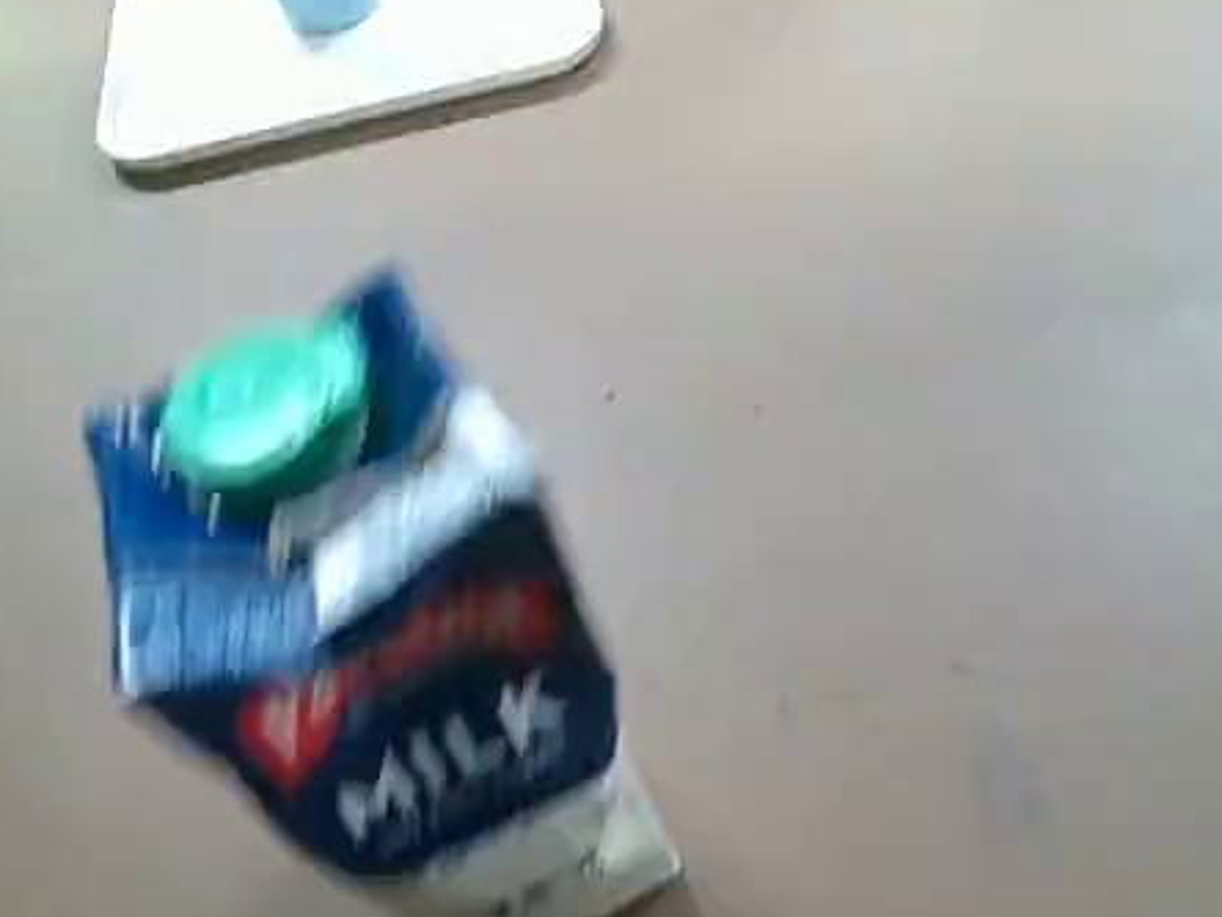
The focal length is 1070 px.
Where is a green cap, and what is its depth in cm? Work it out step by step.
Position in the image: (268, 414)
Edges: (163, 421), (368, 402)
Apparent size = √((368 - 163)² + (421 - 402)²) = 206 px
Physical size ≈ 3.5 cm
Distance from the camera = focal length × physical size / apparent size = 1070 × 3.5 / 206 = 18.2 cm
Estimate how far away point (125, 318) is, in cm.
48.3
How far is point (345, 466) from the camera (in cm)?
17.1
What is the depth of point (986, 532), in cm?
35.6
